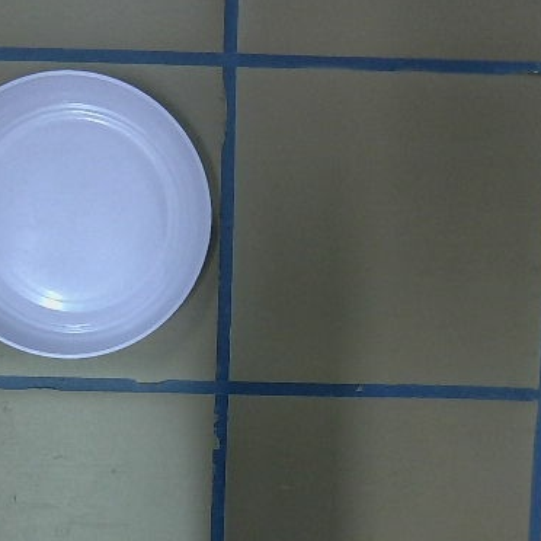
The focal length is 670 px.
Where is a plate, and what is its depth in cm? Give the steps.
Location: (67, 207)
Opposite edges: (67, 70), (67, 357)
Size in pixels = 357 - 70 = 287 px
Physical size ≈ 20.2 cm
Depth = focal length * physical size / size in pixels = 670 * 20.2 / 287 = 47.2 cm
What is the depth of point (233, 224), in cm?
49.9
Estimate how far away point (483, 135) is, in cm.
49.8
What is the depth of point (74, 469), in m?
0.51
